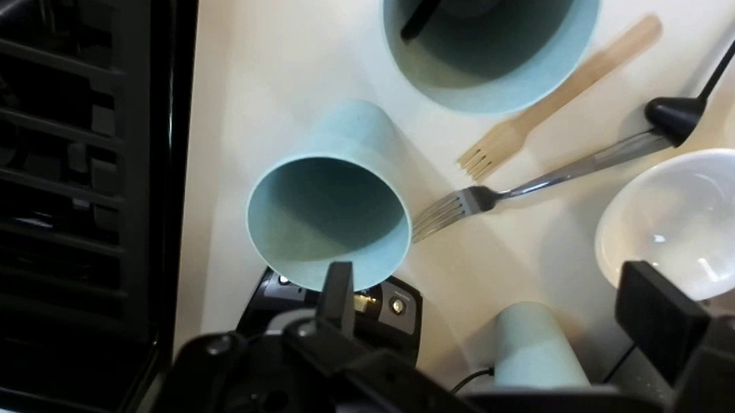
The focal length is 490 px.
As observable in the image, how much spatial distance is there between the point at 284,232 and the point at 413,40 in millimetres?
127

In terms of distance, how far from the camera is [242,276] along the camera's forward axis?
1.542 ft

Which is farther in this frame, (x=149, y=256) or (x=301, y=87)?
(x=149, y=256)

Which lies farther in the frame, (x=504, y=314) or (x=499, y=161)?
(x=504, y=314)

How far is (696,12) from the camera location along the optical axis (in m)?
0.31

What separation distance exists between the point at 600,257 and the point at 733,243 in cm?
10.3

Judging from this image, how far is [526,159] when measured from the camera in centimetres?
37.2

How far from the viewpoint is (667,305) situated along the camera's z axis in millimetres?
126

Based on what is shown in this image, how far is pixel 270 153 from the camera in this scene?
1.298 ft

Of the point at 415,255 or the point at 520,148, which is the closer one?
the point at 520,148

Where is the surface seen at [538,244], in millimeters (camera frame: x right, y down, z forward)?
(146, 33, 414)

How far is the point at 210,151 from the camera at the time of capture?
0.40 metres

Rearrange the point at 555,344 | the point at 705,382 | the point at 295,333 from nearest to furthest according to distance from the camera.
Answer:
the point at 705,382
the point at 295,333
the point at 555,344

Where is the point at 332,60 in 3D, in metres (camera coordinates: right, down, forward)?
(-0.024, -0.102, 0.350)

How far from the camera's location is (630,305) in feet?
0.48

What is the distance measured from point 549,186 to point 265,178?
0.23 m

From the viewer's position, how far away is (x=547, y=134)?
1.182ft

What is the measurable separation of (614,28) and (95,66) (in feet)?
1.11

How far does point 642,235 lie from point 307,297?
0.28 metres

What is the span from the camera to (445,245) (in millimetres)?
425

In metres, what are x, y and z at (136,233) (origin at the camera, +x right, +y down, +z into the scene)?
(-0.187, 0.022, 0.411)

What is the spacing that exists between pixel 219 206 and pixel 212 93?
0.10 metres

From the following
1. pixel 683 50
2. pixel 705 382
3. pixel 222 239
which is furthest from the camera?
pixel 222 239
